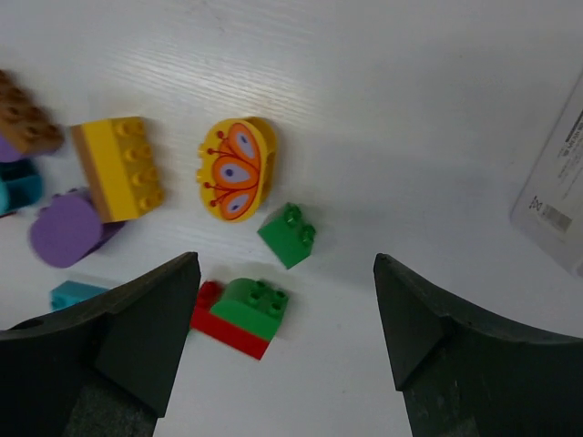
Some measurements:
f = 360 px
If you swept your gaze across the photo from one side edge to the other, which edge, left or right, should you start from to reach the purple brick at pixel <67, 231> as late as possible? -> Right.
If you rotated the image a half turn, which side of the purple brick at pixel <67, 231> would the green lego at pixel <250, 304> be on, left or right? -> Left.
